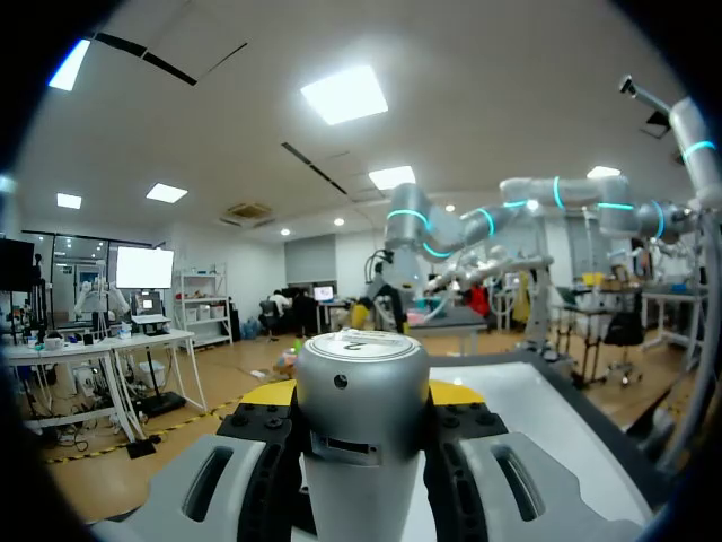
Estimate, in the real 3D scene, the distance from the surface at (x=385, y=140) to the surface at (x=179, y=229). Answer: 4.25 meters
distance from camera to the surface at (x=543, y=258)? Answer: 1.70 meters
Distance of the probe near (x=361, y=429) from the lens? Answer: 0.07 meters
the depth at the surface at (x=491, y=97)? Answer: 1.49 meters
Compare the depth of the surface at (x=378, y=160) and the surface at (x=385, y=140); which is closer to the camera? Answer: The surface at (x=385, y=140)
